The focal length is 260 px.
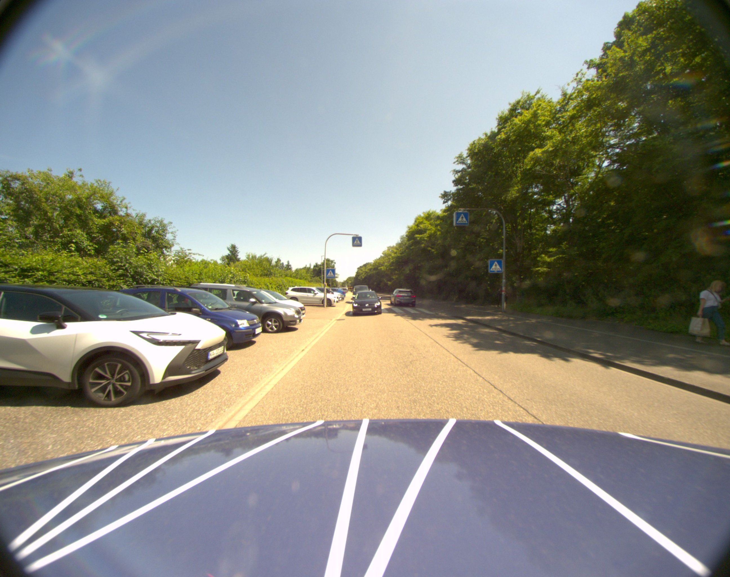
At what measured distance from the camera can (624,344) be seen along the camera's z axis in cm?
735

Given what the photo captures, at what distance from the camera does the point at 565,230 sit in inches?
513

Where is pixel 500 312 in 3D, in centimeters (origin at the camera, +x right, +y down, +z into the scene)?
(874, 137, 1670)

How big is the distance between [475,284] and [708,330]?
58.0ft

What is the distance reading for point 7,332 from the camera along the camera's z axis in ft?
11.3

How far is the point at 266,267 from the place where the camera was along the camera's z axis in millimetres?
30974

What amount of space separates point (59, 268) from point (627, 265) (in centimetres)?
1987

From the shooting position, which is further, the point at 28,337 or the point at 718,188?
the point at 718,188

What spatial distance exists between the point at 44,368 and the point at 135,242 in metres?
11.4

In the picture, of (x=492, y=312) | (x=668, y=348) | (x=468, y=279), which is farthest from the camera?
(x=468, y=279)

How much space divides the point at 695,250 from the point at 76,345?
1493 cm

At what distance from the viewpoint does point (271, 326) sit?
9.05 m

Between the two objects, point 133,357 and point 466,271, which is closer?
point 133,357

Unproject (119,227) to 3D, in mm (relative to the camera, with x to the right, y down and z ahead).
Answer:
(-10836, -2797, 11256)

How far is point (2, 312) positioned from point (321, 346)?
19.2ft

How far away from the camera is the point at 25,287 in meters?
6.25

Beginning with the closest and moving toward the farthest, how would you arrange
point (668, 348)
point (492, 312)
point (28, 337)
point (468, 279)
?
point (28, 337) → point (668, 348) → point (492, 312) → point (468, 279)

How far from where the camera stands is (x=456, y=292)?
2932 cm

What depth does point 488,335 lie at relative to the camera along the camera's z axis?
974cm

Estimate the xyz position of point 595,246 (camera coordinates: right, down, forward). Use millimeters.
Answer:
(11317, -2233, 12676)

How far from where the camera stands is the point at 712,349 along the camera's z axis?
664cm

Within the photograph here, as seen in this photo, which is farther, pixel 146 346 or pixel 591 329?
pixel 591 329

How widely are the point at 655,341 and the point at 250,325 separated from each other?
38.9 ft
